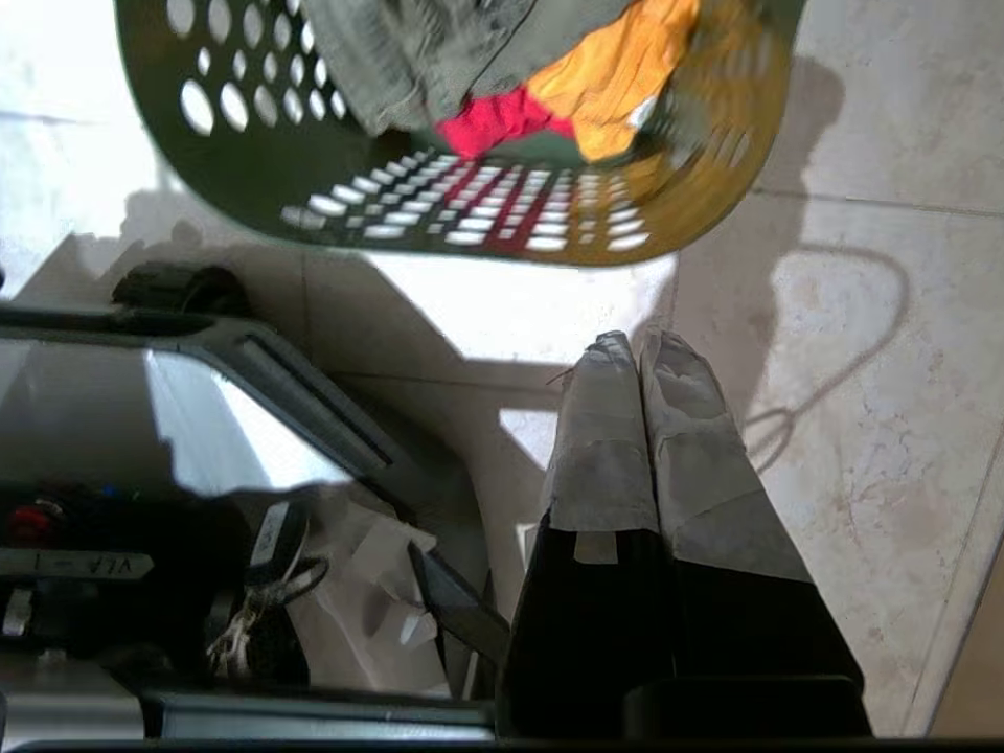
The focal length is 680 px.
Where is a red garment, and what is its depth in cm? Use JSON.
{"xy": [506, 116], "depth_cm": 52.3}
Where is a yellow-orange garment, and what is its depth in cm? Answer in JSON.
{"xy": [594, 85], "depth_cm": 47.3}
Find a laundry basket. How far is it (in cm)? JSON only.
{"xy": [265, 142], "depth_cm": 35.3}
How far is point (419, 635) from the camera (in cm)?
44.9
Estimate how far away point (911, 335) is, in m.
0.62
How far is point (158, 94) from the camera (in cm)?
28.4
